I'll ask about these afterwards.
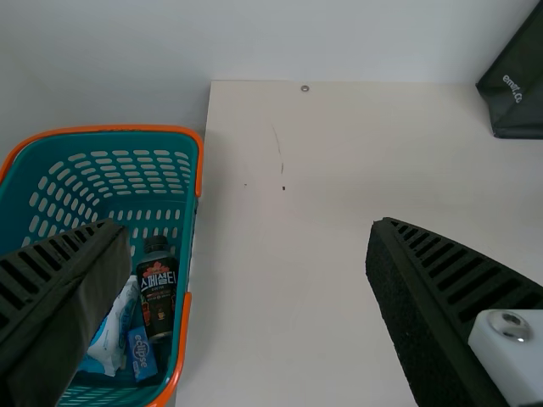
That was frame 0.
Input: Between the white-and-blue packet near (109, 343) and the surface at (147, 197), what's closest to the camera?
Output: white-and-blue packet near (109, 343)
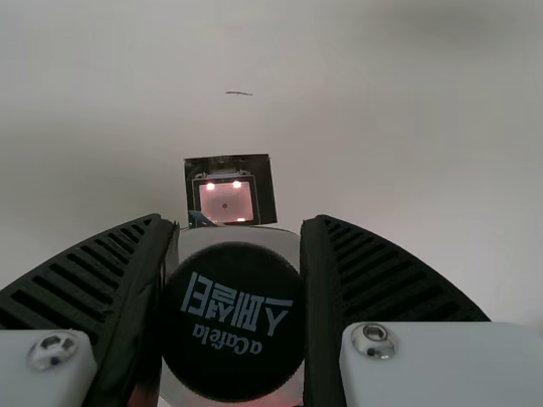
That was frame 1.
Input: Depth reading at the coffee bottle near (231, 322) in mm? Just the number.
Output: 99
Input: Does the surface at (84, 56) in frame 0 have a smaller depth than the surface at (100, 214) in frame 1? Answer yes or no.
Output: no
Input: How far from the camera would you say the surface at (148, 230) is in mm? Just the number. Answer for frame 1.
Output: 113
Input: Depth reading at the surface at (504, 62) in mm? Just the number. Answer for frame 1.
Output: 404
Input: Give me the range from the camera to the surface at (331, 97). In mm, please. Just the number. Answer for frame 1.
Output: 360
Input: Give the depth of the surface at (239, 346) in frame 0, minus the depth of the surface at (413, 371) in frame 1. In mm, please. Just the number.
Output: 338
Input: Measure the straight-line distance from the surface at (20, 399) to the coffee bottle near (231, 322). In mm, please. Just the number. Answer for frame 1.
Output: 49
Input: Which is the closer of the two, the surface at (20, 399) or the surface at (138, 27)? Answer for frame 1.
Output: surface at (20, 399)
